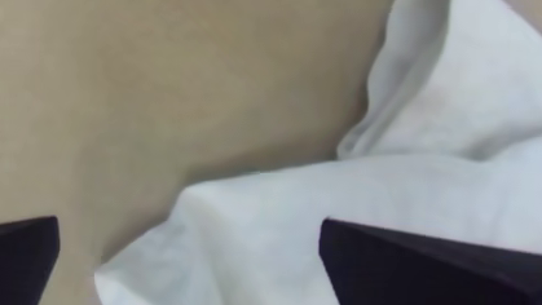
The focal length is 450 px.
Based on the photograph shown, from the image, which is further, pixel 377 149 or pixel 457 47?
pixel 377 149

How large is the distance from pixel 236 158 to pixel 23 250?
0.103 meters

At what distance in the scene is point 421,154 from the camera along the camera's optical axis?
0.170m

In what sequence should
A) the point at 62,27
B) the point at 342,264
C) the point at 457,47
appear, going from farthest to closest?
the point at 62,27
the point at 457,47
the point at 342,264

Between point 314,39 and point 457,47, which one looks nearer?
point 457,47

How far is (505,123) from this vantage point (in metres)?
0.171

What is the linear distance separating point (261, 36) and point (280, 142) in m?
0.043

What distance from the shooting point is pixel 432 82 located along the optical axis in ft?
0.477

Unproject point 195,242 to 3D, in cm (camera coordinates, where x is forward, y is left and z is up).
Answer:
(16.9, 2.8, -3.5)

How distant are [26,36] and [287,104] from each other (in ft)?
0.369

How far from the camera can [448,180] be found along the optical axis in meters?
0.172

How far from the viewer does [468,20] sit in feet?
0.468

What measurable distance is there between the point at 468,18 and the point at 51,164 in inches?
6.71

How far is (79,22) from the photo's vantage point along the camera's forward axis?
16.4 centimetres

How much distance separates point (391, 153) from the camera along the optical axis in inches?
6.70

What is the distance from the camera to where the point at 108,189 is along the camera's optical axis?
170mm

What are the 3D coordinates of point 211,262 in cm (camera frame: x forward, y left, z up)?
(17.1, 2.2, -4.4)
